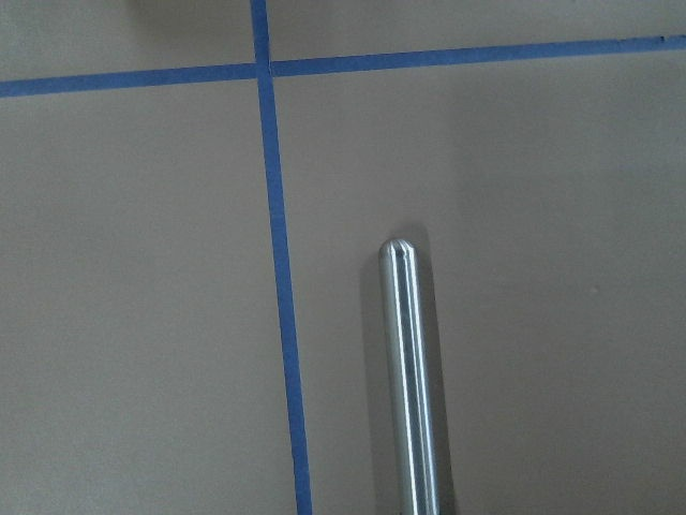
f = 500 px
Tell me the distance between the spot at (482, 104) and the muddler at (407, 374). Roughly 18.1cm.
Let me know the depth of the muddler at (407, 374). The depth is 31.6cm.
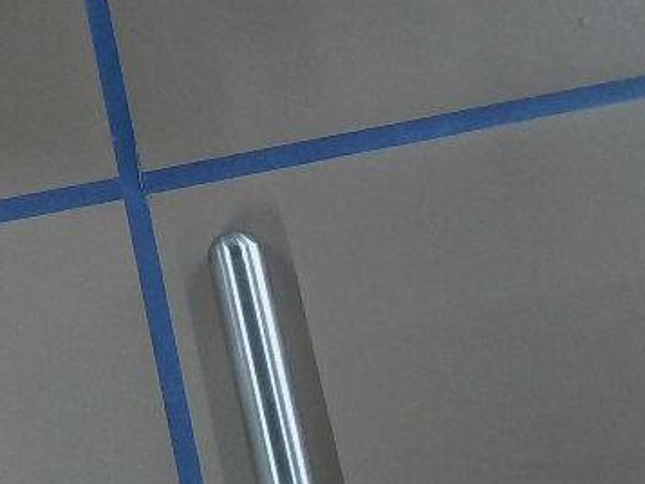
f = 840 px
Tell me the distance between the spot at (74, 170) and the spot at (282, 165). Roughly 8.9cm.
Let me know the depth of the spot at (194, 269). The depth is 35.7cm.
